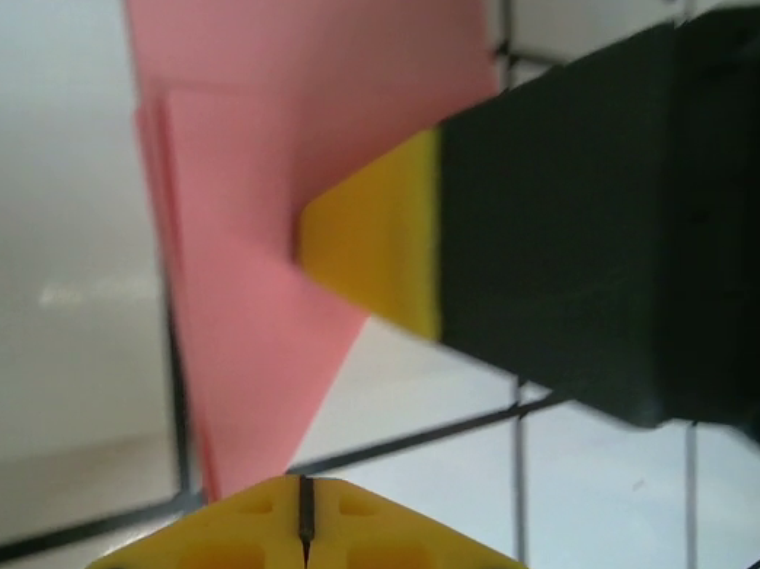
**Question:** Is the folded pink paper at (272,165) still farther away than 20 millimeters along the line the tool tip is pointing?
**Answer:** Yep.

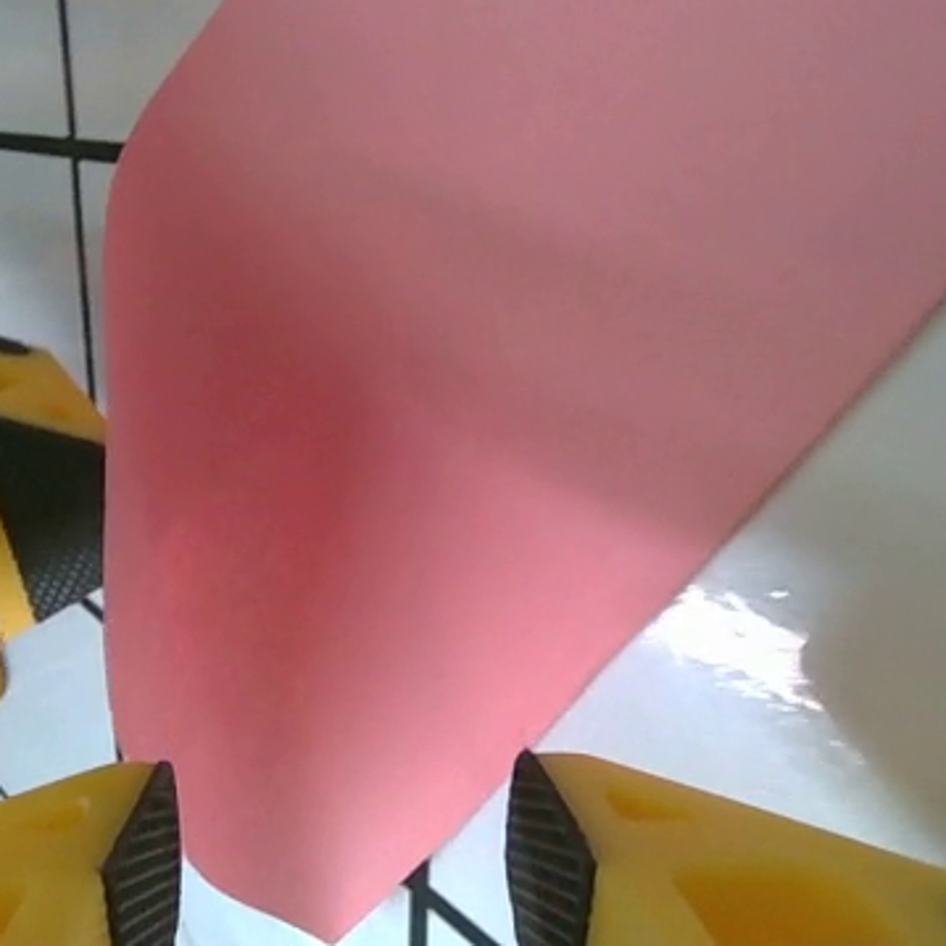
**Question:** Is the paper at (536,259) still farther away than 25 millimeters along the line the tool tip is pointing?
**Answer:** Yep.

